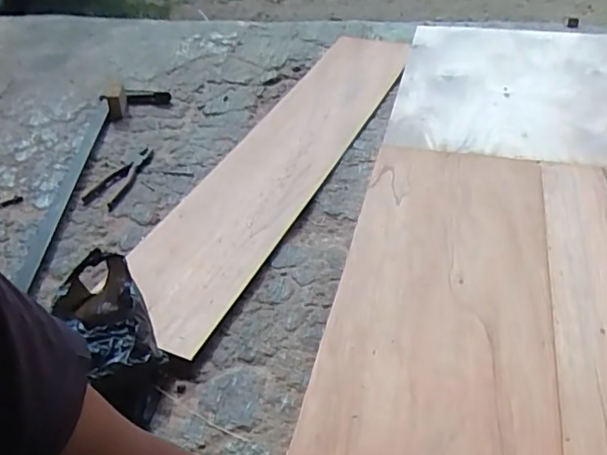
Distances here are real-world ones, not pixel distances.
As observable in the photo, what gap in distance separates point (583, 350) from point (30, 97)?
4.227ft

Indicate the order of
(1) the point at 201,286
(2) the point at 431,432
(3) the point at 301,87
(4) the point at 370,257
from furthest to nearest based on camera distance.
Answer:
(3) the point at 301,87 > (1) the point at 201,286 > (4) the point at 370,257 > (2) the point at 431,432

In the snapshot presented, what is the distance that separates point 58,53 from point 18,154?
0.522 meters

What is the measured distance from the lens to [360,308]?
661mm

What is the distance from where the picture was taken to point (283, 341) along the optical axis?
77.7cm

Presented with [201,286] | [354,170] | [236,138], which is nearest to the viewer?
[201,286]

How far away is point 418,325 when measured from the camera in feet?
2.111

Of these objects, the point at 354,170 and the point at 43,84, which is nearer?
the point at 354,170

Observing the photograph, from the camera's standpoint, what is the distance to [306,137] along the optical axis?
3.822 ft

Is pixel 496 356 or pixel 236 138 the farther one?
pixel 236 138

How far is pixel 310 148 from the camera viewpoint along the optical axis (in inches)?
44.80

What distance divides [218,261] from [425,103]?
0.496m

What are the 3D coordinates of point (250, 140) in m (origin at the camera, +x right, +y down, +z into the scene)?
(-0.114, -0.187, 1.176)

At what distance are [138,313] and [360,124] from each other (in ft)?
2.075

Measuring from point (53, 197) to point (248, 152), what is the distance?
387mm

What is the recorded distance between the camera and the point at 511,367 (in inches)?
23.69

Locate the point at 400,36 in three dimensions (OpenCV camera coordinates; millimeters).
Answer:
(269, -527, 1515)

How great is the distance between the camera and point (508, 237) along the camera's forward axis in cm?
73.5

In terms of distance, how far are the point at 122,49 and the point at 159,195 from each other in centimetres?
70.6

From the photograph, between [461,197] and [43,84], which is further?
[43,84]

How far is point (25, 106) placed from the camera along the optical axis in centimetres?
129.4

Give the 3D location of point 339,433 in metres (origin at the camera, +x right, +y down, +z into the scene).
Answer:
(0.036, 0.208, 0.554)

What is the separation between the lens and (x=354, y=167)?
3.519ft
